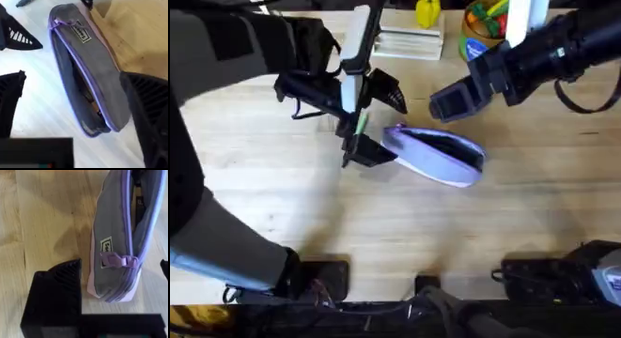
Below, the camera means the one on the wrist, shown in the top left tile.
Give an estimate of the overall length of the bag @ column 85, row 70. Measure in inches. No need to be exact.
9 inches.

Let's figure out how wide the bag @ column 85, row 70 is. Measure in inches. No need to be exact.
3 inches.

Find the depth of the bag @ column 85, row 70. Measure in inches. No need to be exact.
12 inches.

